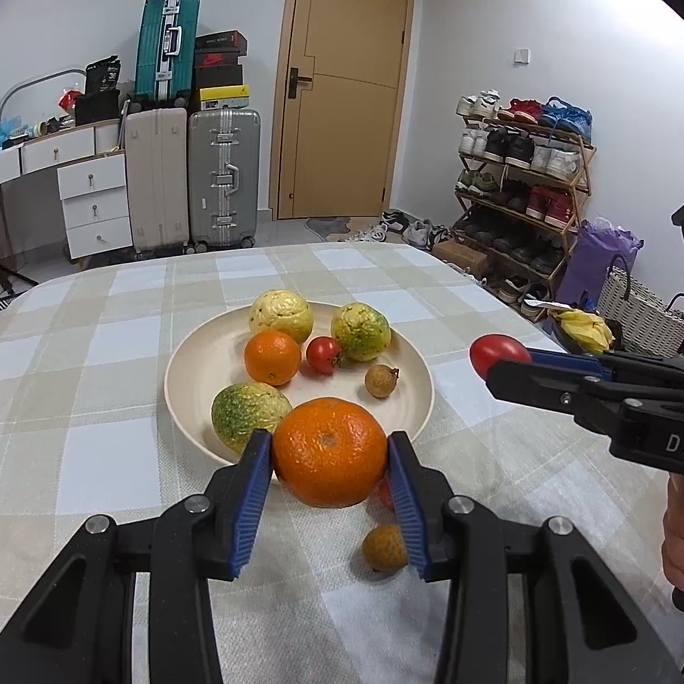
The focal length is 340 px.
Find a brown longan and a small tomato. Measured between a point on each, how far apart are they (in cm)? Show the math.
Brown longan: pixel (381, 381), depth: about 24.8 cm
Small tomato: pixel (323, 354), depth: about 26.4 cm
Gap in the image plane: about 4.7 cm
Depth gap = 26.4 - 24.8 = 1.6 cm
Distance = sqrt(gap in the image plane^2 + depth gap^2) = sqrt(4.7^2 + 1.6^2) = 5.0 cm
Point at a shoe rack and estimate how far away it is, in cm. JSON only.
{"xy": [522, 184], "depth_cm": 129.5}
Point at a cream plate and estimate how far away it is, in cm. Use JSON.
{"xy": [416, 407], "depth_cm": 24.2}
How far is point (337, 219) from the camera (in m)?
2.31
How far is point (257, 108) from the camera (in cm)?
167.2
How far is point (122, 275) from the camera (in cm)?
40.6
